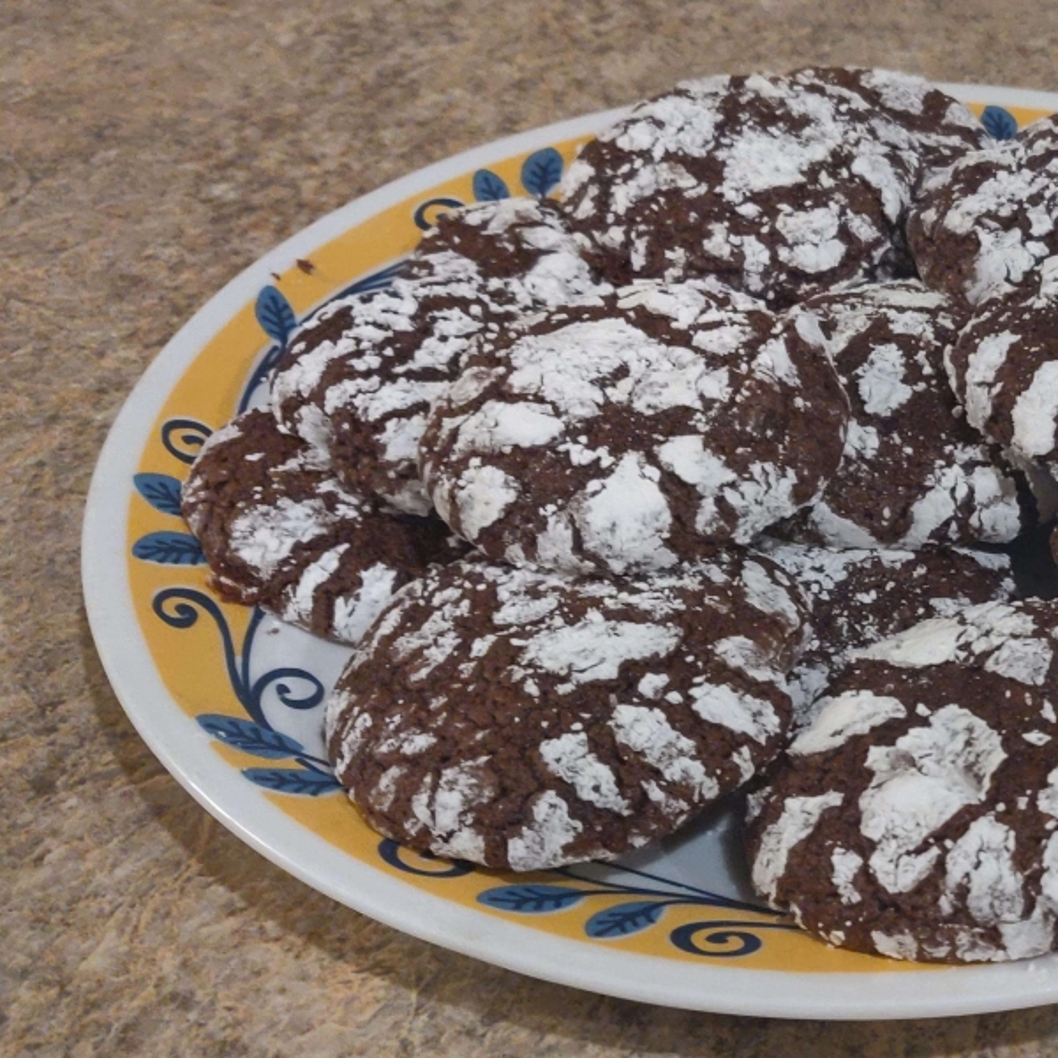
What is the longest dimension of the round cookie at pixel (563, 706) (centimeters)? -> 6.6 cm
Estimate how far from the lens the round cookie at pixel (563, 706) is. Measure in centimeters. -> 28.7 cm
